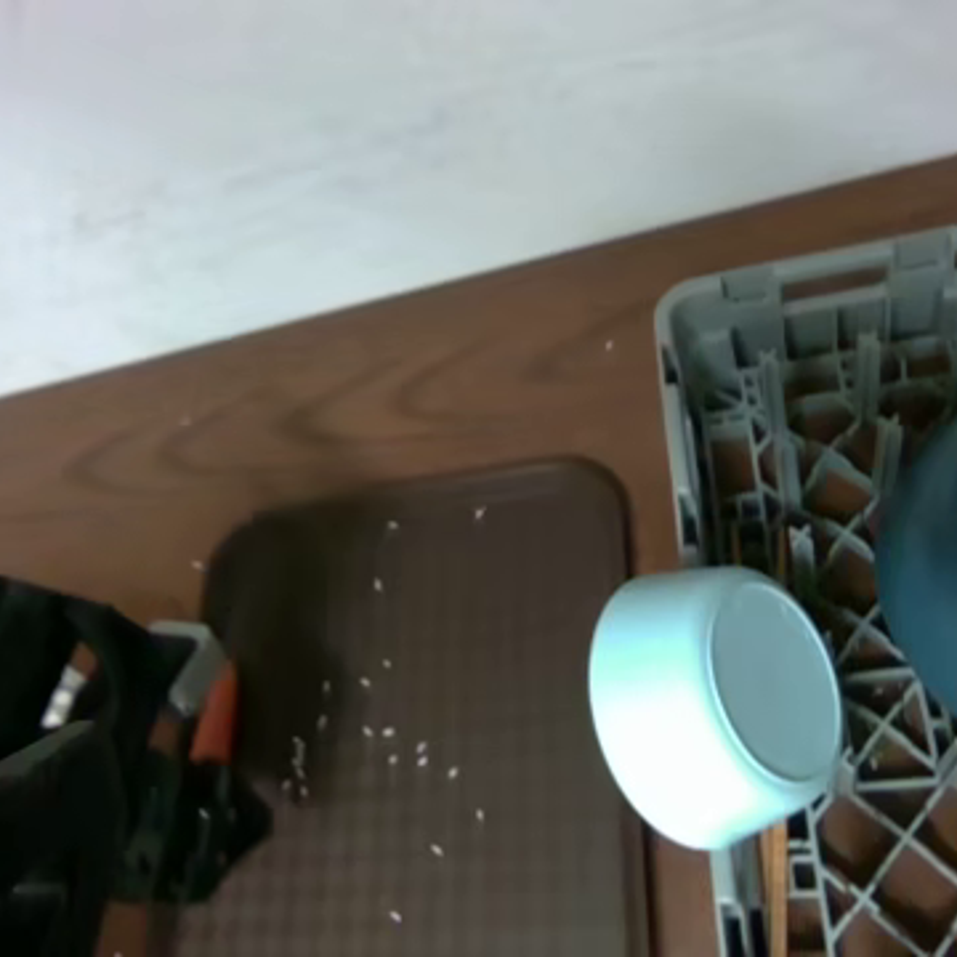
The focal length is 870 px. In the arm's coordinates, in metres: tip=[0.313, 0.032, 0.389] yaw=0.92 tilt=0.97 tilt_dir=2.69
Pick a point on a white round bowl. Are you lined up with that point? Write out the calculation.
White round bowl: at (716, 705)
Spot straight below the gripper: (791, 918)
Error right in the picture ~ -0.009 m
Error up in the picture ~ 0.067 m
Picture right, in the arm's axes = (cos(yaw), sin(yaw)) = (cos(0.92), sin(0.92)) = (0.606, 0.796)
Picture up, in the arm's axes = (-sin(yaw), cos(yaw)) = (-0.796, 0.606)
Move = error right * picture right + error up * picture up = -0.009 * (0.606, 0.796) + 0.067 * (-0.796, 0.606) = (-0.059, 0.033) m
Target = tip + move = (0.313, 0.032) + (-0.059, 0.033) = (0.254, 0.065) m
Length of the move = sqrt((-0.059)**2 + 0.033**2) = 0.068 m
Lined up (within 0.02 m)? 0.068 >= 0.02, so no
